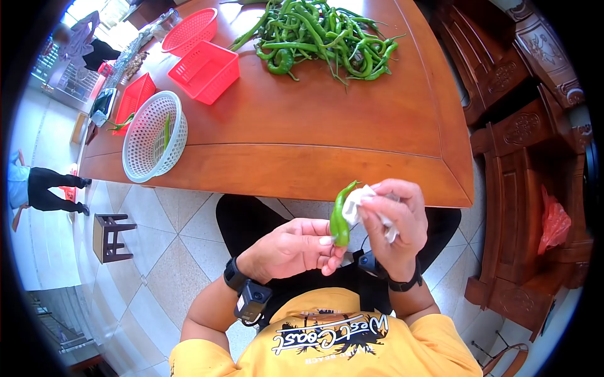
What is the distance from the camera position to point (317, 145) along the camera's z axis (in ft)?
0.988

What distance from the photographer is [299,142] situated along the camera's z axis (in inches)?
11.98

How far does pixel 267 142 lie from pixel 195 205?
0.784m

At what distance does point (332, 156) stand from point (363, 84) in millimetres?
160

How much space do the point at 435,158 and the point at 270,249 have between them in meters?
0.305

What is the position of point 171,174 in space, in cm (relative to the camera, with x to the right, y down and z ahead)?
(-26.9, -2.9, 32.6)

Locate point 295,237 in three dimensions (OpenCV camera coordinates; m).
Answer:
(-0.010, 0.056, 0.216)

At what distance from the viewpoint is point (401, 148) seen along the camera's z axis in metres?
0.290

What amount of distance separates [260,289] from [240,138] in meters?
0.241

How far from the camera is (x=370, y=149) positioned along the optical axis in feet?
0.963

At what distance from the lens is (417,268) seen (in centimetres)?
23.2

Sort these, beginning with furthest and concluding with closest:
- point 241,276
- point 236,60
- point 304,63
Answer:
point 304,63 → point 236,60 → point 241,276

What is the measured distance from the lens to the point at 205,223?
0.872m

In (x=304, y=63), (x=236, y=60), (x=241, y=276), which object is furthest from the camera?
(x=304, y=63)

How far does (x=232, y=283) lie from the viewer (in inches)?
9.28

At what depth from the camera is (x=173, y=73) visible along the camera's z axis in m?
0.306

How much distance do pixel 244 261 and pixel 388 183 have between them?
0.201 metres

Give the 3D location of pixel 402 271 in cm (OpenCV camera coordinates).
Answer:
(12.6, 10.5, 20.8)

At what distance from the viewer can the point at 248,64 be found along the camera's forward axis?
1.106 ft

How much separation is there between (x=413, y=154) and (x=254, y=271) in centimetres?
30.5

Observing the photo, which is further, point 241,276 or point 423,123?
point 423,123

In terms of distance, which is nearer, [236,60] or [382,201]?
[382,201]

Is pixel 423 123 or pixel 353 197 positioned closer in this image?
pixel 353 197
